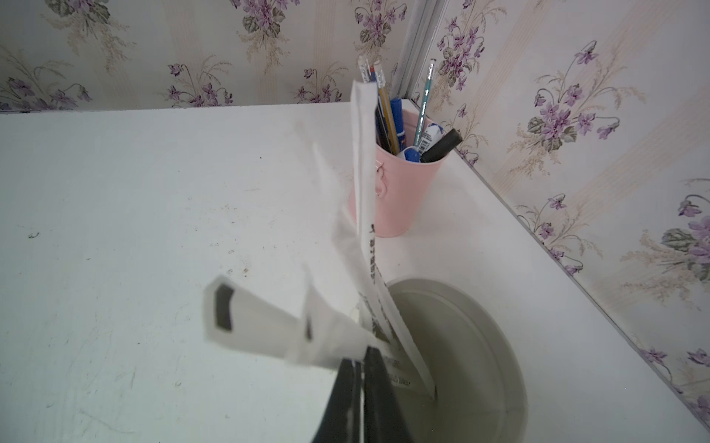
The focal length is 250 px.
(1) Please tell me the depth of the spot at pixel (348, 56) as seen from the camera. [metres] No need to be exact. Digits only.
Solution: 0.52
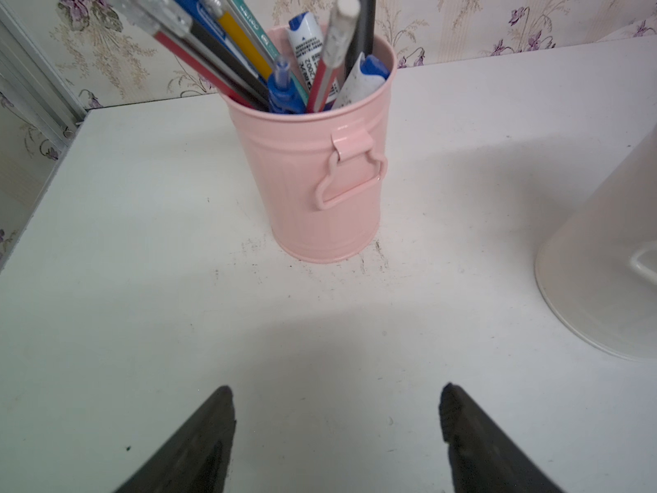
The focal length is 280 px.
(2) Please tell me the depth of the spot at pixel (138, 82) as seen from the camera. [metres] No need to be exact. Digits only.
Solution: 0.38
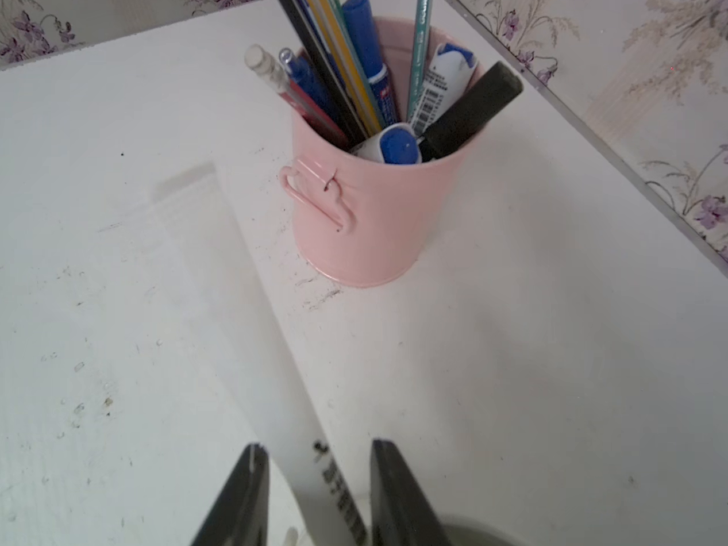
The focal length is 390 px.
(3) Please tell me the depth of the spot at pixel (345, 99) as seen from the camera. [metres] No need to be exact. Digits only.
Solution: 0.19
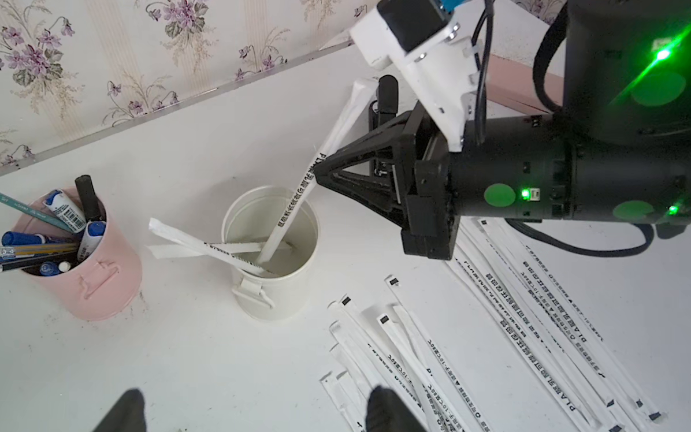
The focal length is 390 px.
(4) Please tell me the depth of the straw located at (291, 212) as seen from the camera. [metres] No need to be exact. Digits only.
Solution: 0.36
